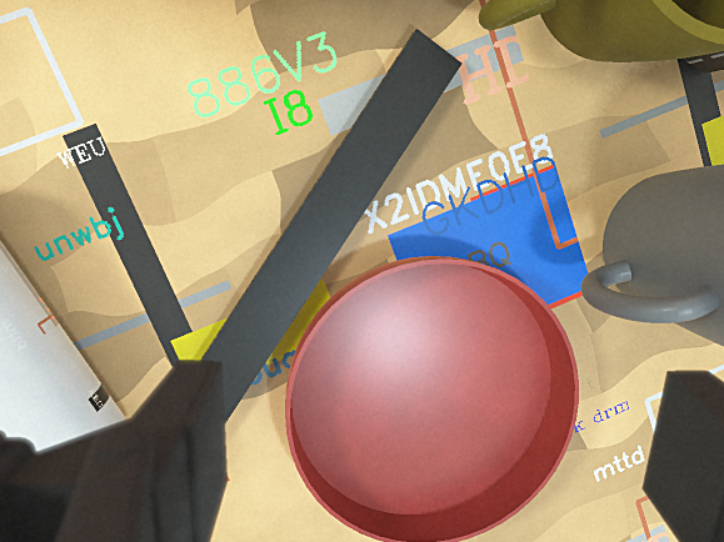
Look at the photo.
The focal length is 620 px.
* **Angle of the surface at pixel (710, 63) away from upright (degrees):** 0
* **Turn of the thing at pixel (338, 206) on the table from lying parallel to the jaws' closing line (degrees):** 58
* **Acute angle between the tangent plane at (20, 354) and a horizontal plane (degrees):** 42
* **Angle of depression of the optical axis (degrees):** 77
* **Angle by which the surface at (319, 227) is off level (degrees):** 0
